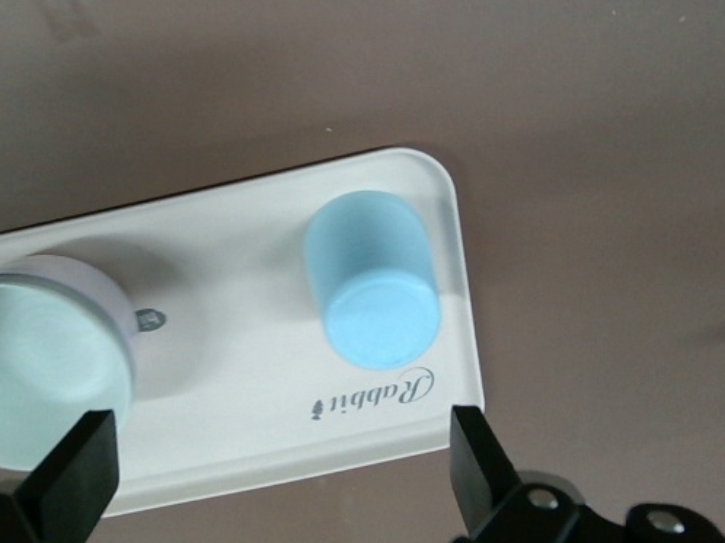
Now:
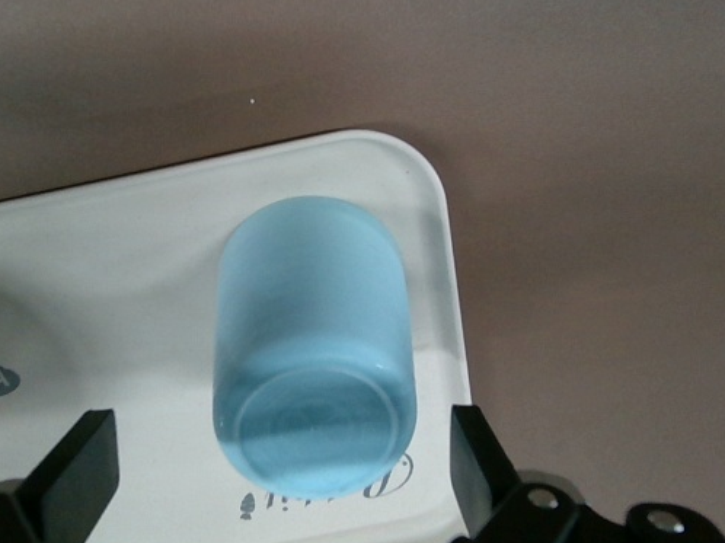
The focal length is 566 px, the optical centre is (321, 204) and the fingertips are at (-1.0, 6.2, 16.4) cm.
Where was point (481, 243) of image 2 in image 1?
[479, 220]
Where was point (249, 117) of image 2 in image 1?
[325, 141]
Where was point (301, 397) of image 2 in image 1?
[375, 302]
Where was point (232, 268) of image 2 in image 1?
[318, 237]
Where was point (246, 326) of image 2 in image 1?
[335, 269]
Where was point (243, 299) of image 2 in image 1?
[330, 254]
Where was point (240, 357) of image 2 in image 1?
[333, 286]
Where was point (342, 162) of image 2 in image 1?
[387, 168]
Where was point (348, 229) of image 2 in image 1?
[392, 210]
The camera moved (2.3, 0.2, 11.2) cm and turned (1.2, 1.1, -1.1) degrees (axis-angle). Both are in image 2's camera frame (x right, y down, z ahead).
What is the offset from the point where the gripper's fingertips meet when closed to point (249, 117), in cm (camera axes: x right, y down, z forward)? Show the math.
In image 1: (325, 141)
Lens distortion: small
Without the rotation = (325, 141) rotated by (-1.2, -1.1, 1.1) degrees = (315, 153)
Parallax in x = 315 − 249 = 66 px
Pixels from centre = 315 − 321 = -6 px
Depth = (focal length × move right − pixels from centre × move ahead) ÷ parallax = (566 × 2.3 − (-6) × 11.2) ÷ 66 = (1301.8 − (-67.2)) ÷ 66 = 1369 ÷ 66 = 20.7 cm
Right of the camera = (x − centre x) × depth ÷ focal length = (249 − 321) × 20.7 ÷ 566 = -2.6 cm
Down from the camera = (y − centre y) × depth ÷ focal length = (117 − 204) × 20.7 ÷ 566 = -3.2 cm
From the fingertips = (right, down, depth) − fingertips = (-2.6, -3.2, 20.7) − (-1.0, 6.2, 16.4) = (-1.6, -9.4, 4.3) cm
Between the fingers? no
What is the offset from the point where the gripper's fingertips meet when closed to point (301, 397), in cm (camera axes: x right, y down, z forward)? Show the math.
In image 1: (375, 302)
Lens distortion: small
Without the rotation = (375, 302) rotated by (-1.2, -1.1, 1.1) degrees = (362, 315)
Parallax in y = 315 − 397 = -82 px
Pixels from centre = 315 − 204 = 111 px
Depth = (focal length × move down − pixels from centre × move ahead) ÷ parallax = (566 × 0.2 − 111 × 11.2) ÷ (-82) = (113.2 − 1243.2) ÷ (-82) = -1130 ÷ (-82) = 13.8 cm
Right of the camera = (x − centre x) × depth ÷ focal length = (301 − 321) × 13.8 ÷ 566 = -0.5 cm
Down from the camera = (y − centre y) × depth ÷ focal length = (397 − 204) × 13.8 ÷ 566 = 4.7 cm
From the fingertips = (right, down, depth) − fingertips = (-0.5, 4.7, 13.8) − (-1.0, 6.2, 16.4) = (0.5, -1.5, -2.6) cm
Between the fingers? maybe
